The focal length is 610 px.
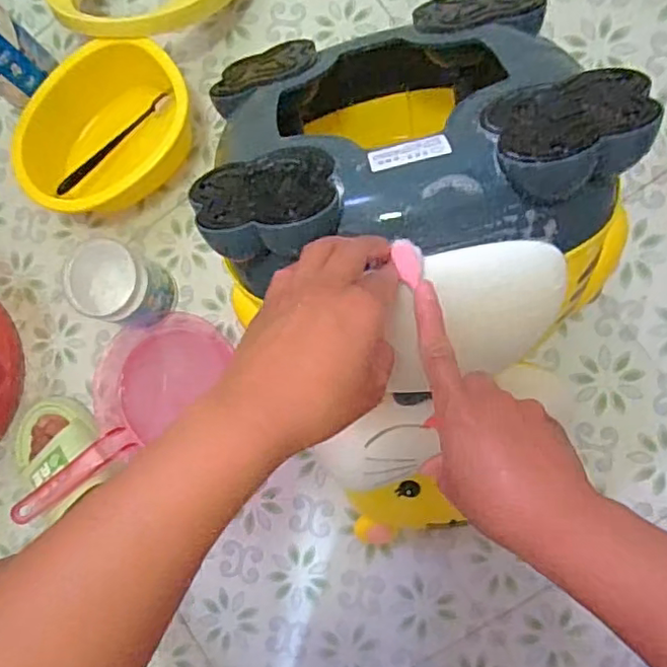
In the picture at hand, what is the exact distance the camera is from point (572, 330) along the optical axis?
0.68 metres

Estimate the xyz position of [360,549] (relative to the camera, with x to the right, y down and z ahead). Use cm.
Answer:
(3.0, 24.7, 67.9)

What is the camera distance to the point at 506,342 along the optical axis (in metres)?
0.44

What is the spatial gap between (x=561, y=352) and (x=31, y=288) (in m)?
0.63

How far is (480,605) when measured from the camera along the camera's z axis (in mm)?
665

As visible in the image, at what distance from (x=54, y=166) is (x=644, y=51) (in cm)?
66.5

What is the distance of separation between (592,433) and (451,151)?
1.311 feet

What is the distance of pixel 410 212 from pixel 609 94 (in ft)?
0.45

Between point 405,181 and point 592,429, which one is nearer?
point 405,181

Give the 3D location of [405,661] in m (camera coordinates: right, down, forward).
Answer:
(0.080, 0.366, 0.660)

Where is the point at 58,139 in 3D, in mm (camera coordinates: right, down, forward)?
(-319, -223, 696)

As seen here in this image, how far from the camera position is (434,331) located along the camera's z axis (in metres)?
0.37

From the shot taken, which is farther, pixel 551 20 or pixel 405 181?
pixel 551 20

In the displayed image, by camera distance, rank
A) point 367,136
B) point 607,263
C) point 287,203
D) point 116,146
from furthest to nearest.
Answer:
point 116,146, point 367,136, point 607,263, point 287,203

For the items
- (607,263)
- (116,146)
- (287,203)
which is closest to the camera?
(287,203)

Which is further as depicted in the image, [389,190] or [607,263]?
[607,263]

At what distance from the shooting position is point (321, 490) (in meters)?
0.68

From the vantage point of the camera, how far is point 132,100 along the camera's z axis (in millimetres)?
733

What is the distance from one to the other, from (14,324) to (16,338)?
1.7cm

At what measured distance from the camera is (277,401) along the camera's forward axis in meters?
0.27

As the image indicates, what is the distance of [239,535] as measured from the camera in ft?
2.24

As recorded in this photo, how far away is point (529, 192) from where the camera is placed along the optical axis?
37.9 centimetres

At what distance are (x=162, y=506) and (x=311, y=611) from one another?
50.7cm
